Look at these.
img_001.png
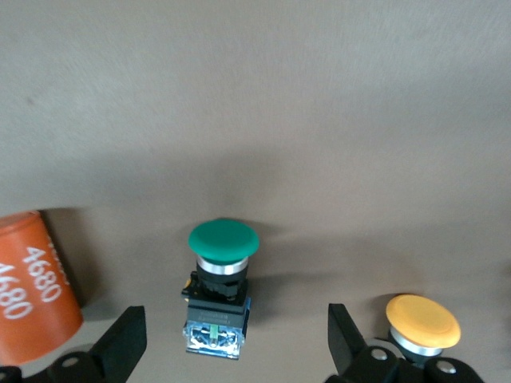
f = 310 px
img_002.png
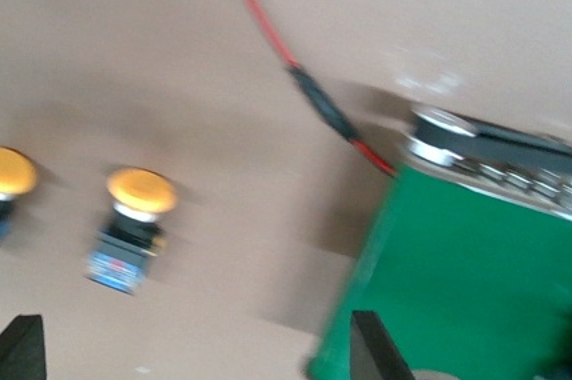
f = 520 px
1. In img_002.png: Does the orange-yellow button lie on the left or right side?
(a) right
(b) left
b
